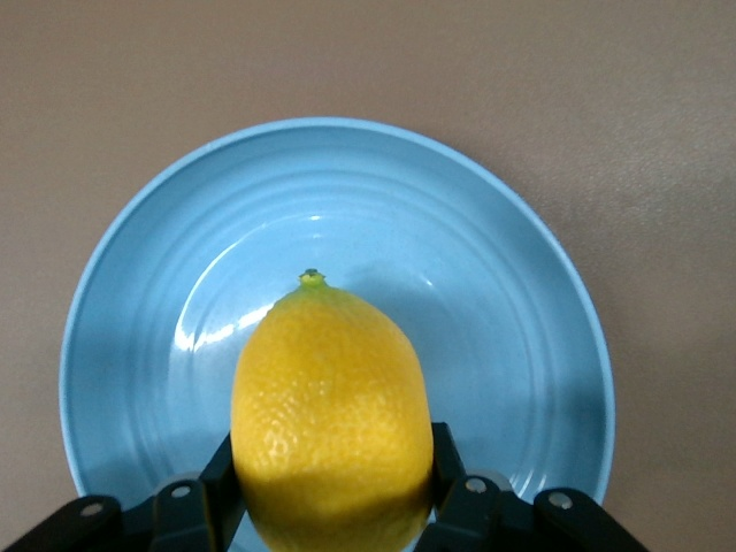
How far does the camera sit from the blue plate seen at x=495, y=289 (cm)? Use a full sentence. From the viewpoint of this photo, the blue plate seen at x=495, y=289 is 15.2 cm away.
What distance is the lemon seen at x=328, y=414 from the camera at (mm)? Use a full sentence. The z-distance from the camera to the lemon seen at x=328, y=414 is 111 mm.
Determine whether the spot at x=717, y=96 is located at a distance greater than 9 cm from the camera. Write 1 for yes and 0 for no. 1
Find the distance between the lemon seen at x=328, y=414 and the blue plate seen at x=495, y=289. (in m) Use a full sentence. The distance of the lemon seen at x=328, y=414 from the blue plate seen at x=495, y=289 is about 0.073 m.
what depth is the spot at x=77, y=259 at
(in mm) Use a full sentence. The spot at x=77, y=259 lies at roughly 193 mm from the camera.
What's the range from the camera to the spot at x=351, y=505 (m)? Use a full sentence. The spot at x=351, y=505 is at a depth of 0.108 m.
